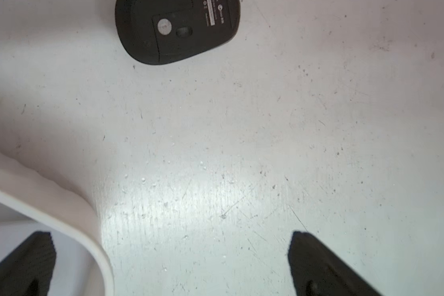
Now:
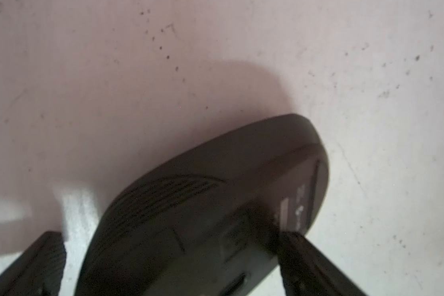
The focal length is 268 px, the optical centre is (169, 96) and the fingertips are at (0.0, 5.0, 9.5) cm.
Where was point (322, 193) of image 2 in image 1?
[236, 14]
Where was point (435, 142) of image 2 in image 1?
[313, 7]
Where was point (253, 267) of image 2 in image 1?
[194, 26]
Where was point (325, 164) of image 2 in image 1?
out of view
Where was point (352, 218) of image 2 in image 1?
[268, 48]
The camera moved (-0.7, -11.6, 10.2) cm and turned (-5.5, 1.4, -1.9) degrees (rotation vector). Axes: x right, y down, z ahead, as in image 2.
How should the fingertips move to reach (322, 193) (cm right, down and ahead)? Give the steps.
In image 1: (236, 14)
Lens distortion: small
Corrected for the turn = (236, 14) rotated by (5.5, -1.4, 1.9) degrees = (234, -12)
Shift in y = -12 - 193 = -205 px
Pixels from centre = -12 - 96 = -108 px
Depth = (focal length * move down - pixels from centre * move ahead) / shift = (268 * (-11.6) - (-108) * 10.2) / (-205) = (-3108.8 - (-1101.6)) / (-205) = -2007.2 / (-205) = 9.8 cm
Right of the camera: about 5.6 cm
Down from the camera: about 3.3 cm
From the fingertips = (right, down, depth) - fingertips = (5.6, 3.3, 9.8) - (0.0, 5.0, 9.5) = (5.6, -1.7, 0.3) cm
Between the fingers? no
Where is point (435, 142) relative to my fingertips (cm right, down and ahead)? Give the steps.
In image 1: (313, 7)
Lens distortion: small
Corrected for the turn = (313, 7) rotated by (5.5, -1.4, 1.9) degrees = (313, -16)
Shift in y = -16 - 142 = -158 px
Pixels from centre = -16 - 96 = -112 px
Depth = (focal length * move down - pixels from centre * move ahead) / shift = (268 * (-11.6) - (-112) * 10.2) / (-158) = (-3108.8 - (-1142.4)) / (-158) = -1966.4 / (-158) = 12.4 cm
Right of the camera: about 12.4 cm
Down from the camera: about 2.0 cm
From the fingertips = (right, down, depth) - fingertips = (12.4, 2.0, 12.4) - (0.0, 5.0, 9.5) = (12.4, -3.0, 2.9) cm
Between the fingers? no
